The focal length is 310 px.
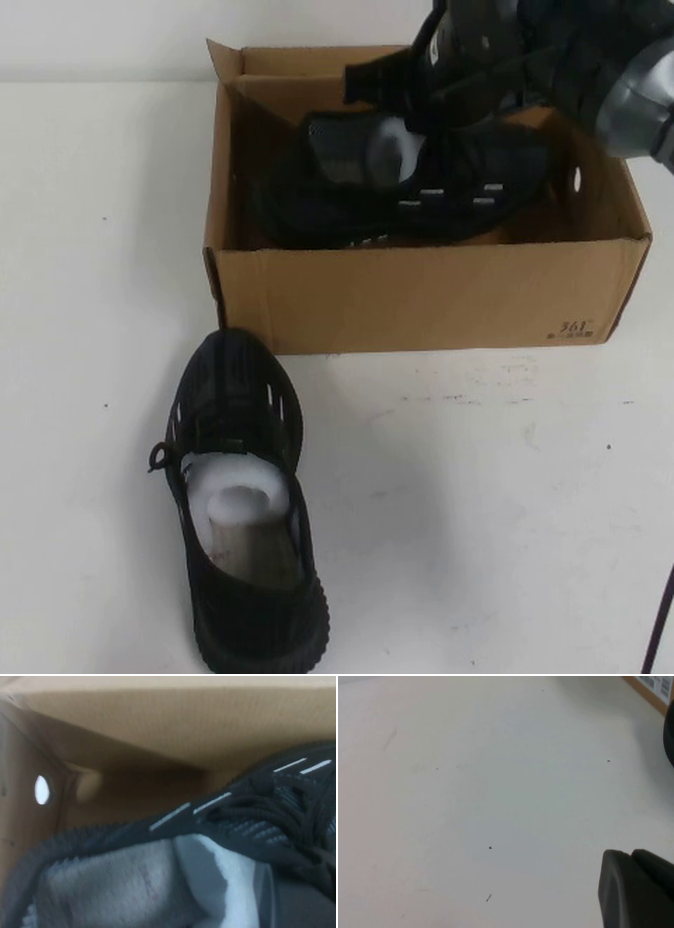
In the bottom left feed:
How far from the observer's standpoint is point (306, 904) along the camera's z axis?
0.229 ft

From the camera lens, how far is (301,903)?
0.071 meters
